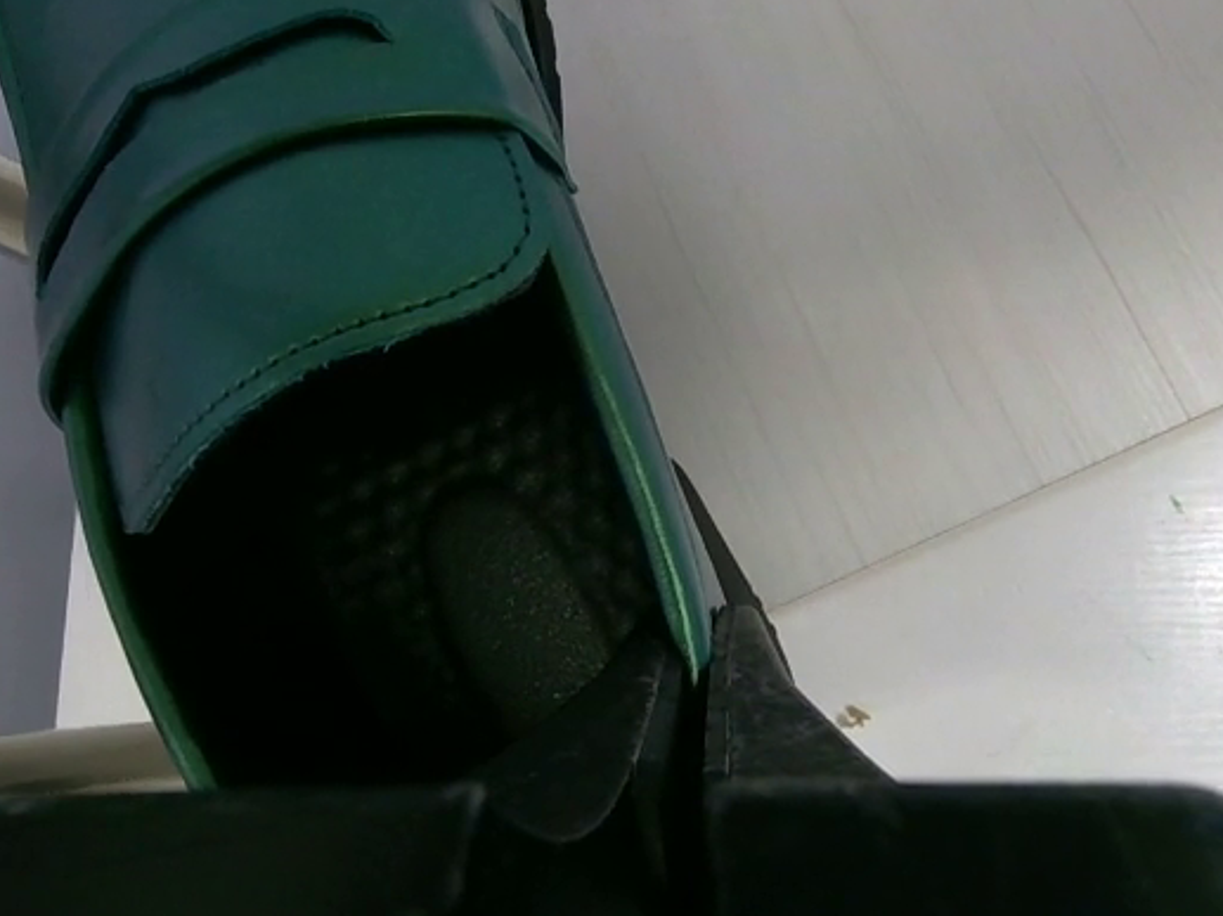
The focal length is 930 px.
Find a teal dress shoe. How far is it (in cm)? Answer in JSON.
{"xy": [382, 502], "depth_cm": 16.1}
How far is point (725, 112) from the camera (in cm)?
23.8
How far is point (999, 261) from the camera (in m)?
0.217
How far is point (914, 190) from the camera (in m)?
0.224
